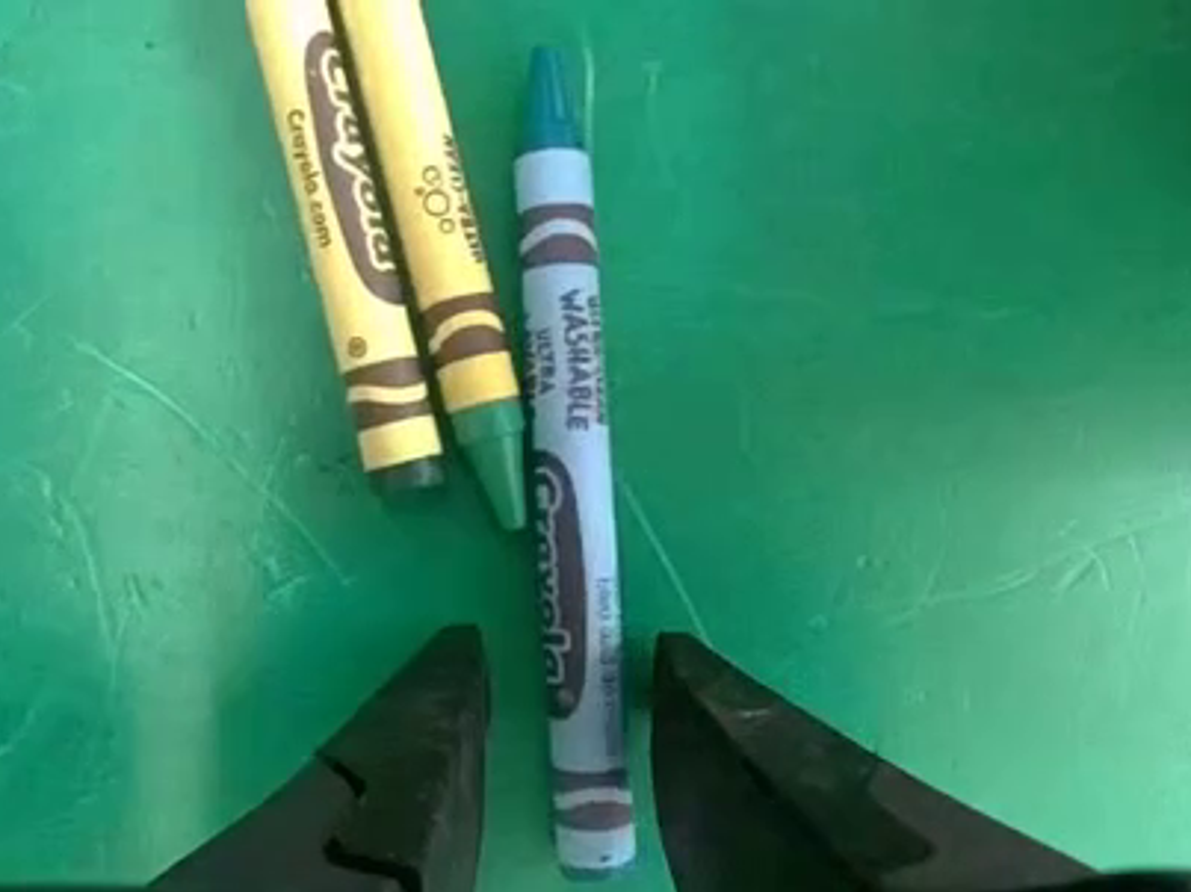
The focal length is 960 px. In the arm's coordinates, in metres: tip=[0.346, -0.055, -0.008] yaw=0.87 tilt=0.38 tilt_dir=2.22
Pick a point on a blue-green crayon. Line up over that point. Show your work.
Blue-green crayon: at (562, 533)
Where the gripper would land: (583, 693)
Error right in the image ≈ -0.004 m
Error up in the image ≈ 0.019 m
Image right, in the arm's axes = (cos(yaw), sin(yaw)) = (cos(0.87), sin(0.87)) = (0.645, 0.764)
Image up, in the arm's axes = (-sin(yaw), cos(yaw)) = (-0.764, 0.645)
Move = error right × image right + error up × image up = -0.004 × (0.645, 0.764) + 0.019 × (-0.764, 0.645) = (-0.017, 0.009) m
Goal = tip + move = (0.346, -0.055) + (-0.017, 0.009) = (0.329, -0.046) m
Distance to move = √((-0.017)² + 0.009²) = 0.019 m
Already lined up (within 0.02 m)? 0.019 < 0.02, so yes
